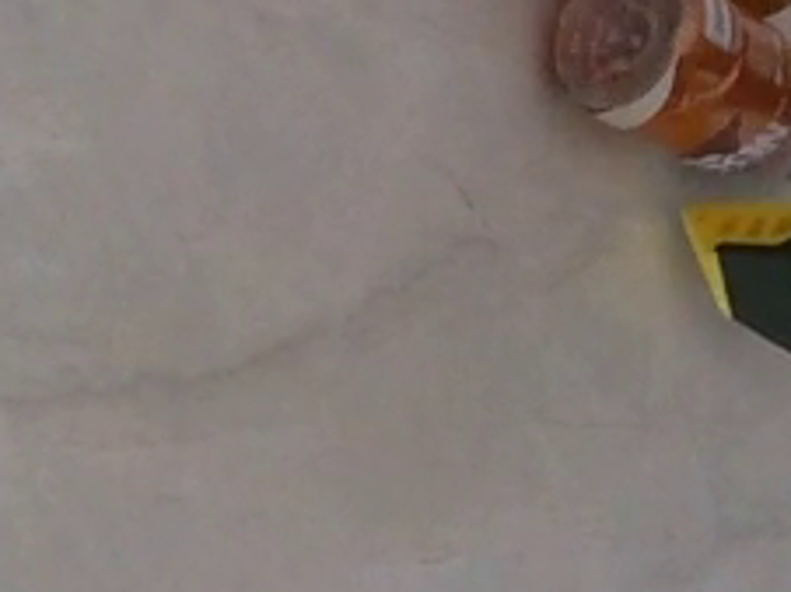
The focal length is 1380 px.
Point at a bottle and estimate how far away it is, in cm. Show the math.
Location: (656, 54)
Edge pixels: (671, 150), (758, 19)
Apparent size = √((758 - 671)² + (150 - 19)²) = 157 px
Actual size ≈ 5.4 cm
Depth = focal length · actual size / apparent size = 1380 · 5.4 / 157 = 47.5 cm
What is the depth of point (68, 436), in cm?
34.9
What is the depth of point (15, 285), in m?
0.35
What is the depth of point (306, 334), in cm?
40.0
